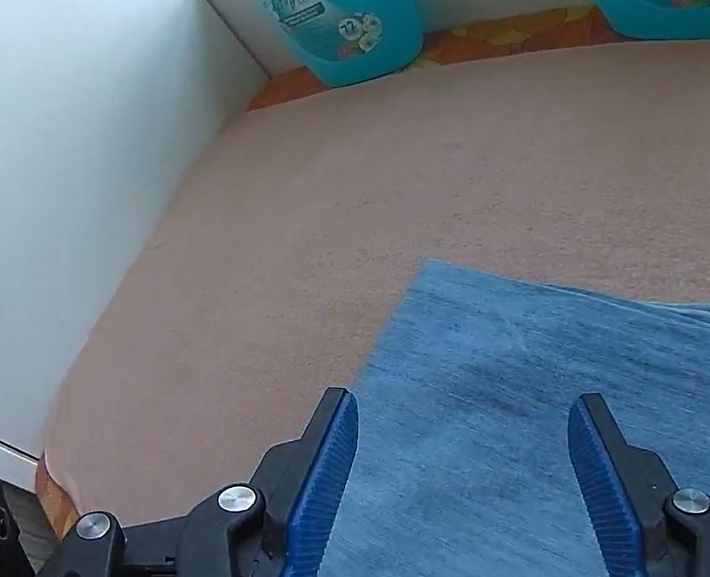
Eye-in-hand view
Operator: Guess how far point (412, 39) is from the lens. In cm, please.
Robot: The camera is 46.7 cm from point (412, 39).
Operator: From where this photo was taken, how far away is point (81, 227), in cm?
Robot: Close to 55.2 cm.
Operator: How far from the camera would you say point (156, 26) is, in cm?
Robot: The depth is 56.2 cm.
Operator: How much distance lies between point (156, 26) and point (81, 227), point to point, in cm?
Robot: It comes to 27.0 cm.
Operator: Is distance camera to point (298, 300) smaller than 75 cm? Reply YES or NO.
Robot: YES
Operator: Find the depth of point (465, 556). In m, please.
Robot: Point (465, 556) sits about 0.183 m away.
